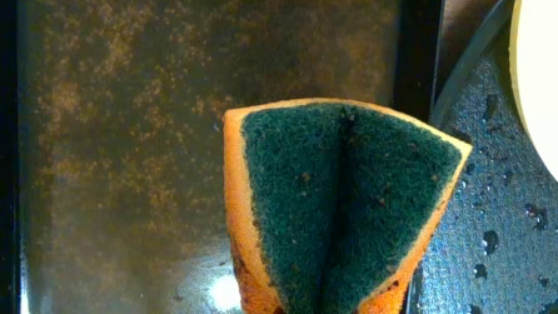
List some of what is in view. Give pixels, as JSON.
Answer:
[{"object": "sponge", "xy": [340, 209]}]

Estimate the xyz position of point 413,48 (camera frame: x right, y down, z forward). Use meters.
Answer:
(0.059, -0.048, 0.176)

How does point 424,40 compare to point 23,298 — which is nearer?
point 424,40

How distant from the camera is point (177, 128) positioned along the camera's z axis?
195mm

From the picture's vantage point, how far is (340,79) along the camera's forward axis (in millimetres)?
192

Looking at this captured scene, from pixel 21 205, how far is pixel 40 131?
36 millimetres

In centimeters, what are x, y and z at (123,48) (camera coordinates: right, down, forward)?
(-7.0, -4.9, 19.2)

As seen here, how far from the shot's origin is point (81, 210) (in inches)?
7.83

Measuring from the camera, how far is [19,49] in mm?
192

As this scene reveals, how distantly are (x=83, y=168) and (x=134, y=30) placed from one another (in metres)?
0.068

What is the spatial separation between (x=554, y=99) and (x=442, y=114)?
5.1 cm

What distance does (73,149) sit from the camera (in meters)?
0.197

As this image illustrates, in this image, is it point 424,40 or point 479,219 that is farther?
point 479,219

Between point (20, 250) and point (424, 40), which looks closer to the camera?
point (424, 40)

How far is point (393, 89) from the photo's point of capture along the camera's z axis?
190mm

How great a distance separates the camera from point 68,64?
19.3 cm

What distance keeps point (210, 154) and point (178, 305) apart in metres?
0.077

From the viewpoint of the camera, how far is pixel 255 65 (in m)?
0.192
